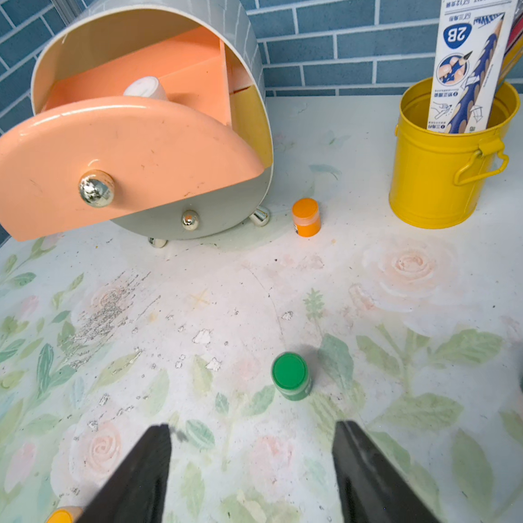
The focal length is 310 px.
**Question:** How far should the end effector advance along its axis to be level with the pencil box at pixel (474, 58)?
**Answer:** 23.1 cm

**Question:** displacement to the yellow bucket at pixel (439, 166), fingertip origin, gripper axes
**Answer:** right by 18.4 cm; up by 3.3 cm; forward by 23.6 cm

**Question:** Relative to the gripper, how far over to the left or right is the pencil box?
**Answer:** right by 18.6 cm

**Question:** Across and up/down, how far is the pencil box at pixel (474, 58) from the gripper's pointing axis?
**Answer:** right by 18.6 cm; up by 11.4 cm

